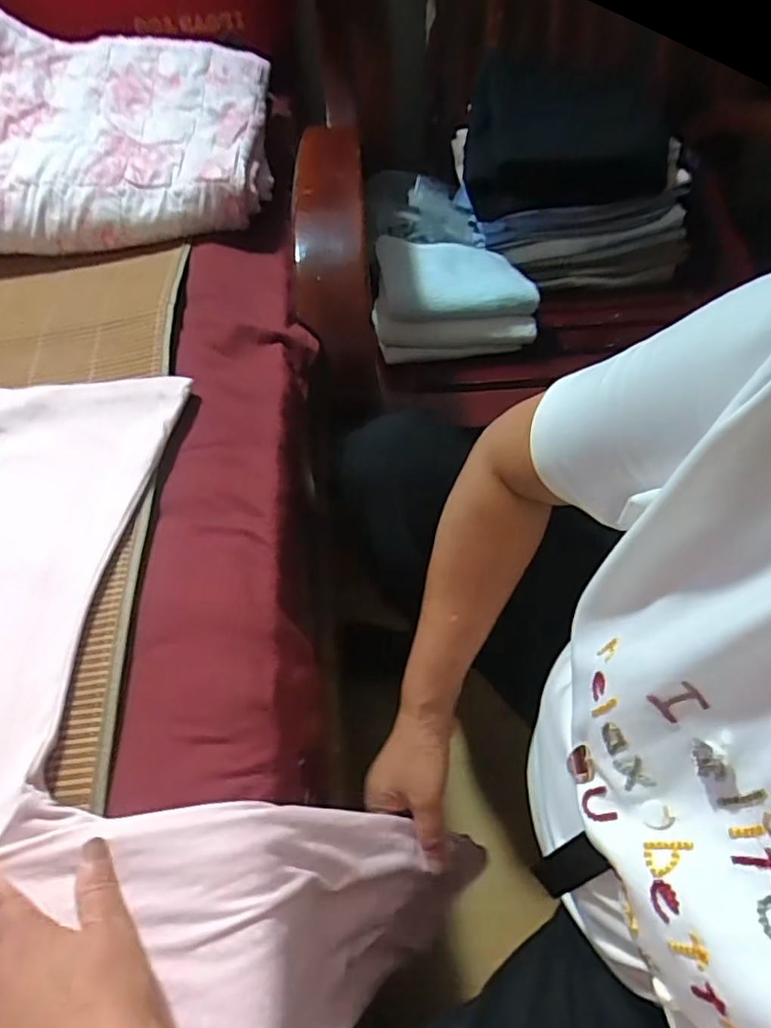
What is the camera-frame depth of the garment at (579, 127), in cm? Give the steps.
Opposite edges: (465, 138), (669, 138)
Actual size parallel to the image plane ≈ 28.8 cm
Apparent size = 669 − 465 = 204 px
Focal length ≈ 610 px
Depth = focal length × actual size ÷ apparent size = 610 × 28.8 ÷ 204 = 86.1 cm
